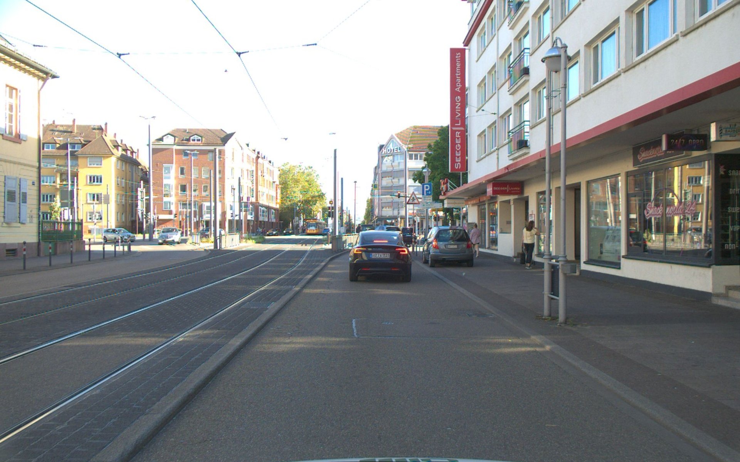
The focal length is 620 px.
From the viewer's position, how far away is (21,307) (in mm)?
11492

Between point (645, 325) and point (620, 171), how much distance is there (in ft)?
25.5

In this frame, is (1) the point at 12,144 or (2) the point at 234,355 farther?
(1) the point at 12,144

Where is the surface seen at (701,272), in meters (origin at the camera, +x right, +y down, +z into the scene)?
(6.56, 0.87, 12.55)

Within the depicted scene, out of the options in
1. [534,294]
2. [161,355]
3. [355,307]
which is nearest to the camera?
[161,355]

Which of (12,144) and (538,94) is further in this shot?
(12,144)

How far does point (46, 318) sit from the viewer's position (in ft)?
32.6

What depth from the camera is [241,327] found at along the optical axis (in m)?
9.11

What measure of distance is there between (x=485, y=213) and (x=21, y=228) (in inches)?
932

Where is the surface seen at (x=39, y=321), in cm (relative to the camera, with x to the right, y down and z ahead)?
(-518, 138, 958)

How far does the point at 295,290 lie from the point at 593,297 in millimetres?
6743

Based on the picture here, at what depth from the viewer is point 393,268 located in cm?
1694

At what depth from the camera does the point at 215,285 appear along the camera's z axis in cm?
1602

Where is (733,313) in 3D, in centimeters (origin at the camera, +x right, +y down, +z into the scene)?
(606, 140, 1055)

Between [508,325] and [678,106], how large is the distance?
14.9ft

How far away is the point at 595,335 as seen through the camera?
9.07 m

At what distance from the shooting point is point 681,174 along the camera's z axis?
49.8 ft

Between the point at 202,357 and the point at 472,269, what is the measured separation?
689 inches

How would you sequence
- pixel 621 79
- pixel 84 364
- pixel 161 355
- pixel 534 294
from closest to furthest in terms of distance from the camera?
pixel 84 364 → pixel 161 355 → pixel 534 294 → pixel 621 79

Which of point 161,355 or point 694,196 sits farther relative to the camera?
point 694,196

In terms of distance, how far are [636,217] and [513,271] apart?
239 inches

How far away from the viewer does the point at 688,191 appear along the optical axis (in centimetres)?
1317

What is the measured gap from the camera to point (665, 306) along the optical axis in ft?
38.7
